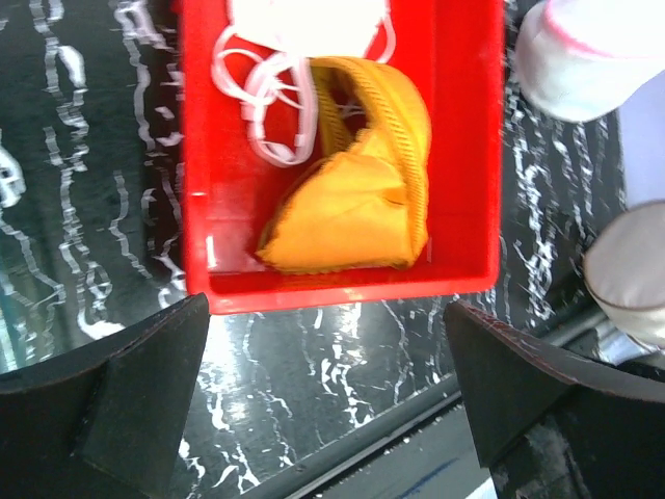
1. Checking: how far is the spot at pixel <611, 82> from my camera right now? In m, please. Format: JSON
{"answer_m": 0.429}
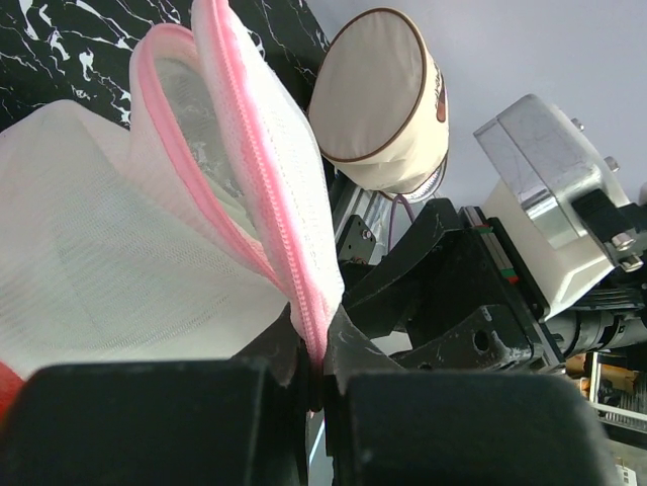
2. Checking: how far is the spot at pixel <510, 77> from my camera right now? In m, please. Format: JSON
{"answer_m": 0.531}
